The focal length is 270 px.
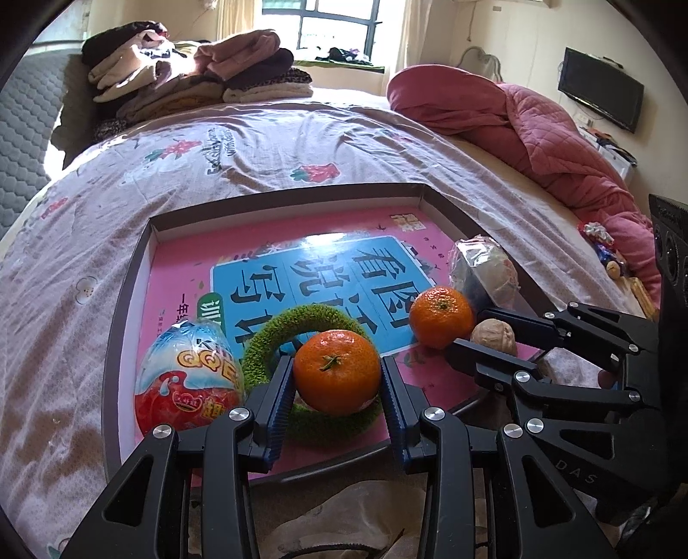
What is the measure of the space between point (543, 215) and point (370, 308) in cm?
40.5

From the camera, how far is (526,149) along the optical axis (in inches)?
19.87

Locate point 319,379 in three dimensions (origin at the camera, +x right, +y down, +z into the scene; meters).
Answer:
(-0.008, 0.032, 0.098)

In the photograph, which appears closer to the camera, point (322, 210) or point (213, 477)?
point (213, 477)

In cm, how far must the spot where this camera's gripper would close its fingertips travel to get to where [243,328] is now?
7.2

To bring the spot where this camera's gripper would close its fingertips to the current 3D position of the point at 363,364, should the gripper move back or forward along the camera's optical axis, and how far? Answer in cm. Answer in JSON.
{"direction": "back", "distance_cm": 2.8}

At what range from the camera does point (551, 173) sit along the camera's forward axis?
1.431ft

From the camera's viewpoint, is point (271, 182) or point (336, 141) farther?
point (336, 141)

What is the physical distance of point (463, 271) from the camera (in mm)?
168

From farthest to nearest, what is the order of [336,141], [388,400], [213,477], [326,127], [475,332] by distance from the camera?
[326,127] → [336,141] → [475,332] → [388,400] → [213,477]

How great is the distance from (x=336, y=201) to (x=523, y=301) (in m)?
0.204

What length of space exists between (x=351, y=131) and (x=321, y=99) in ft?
1.937

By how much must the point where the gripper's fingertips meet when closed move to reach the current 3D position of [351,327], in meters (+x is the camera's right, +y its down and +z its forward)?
(0.006, -0.018, 0.012)

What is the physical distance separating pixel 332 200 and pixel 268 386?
211mm

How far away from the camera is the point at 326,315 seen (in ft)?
0.469

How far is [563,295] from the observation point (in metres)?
0.216

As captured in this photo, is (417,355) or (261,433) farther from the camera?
(417,355)

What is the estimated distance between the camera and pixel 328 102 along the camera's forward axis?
0.745 m

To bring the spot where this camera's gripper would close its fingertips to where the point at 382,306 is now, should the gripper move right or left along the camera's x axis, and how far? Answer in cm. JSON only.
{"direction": "right", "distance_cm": 3.0}

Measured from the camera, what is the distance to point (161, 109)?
27.17 inches

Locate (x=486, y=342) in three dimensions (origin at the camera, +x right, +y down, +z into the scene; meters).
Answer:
(0.084, 0.027, 0.134)

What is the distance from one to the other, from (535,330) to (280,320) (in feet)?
0.495

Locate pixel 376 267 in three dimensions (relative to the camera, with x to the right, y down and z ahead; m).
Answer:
(0.029, -0.022, 0.214)

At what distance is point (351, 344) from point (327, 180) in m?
0.278

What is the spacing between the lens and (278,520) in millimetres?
90

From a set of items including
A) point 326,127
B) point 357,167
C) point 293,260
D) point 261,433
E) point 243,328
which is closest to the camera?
point 261,433

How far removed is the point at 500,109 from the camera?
0.554 metres
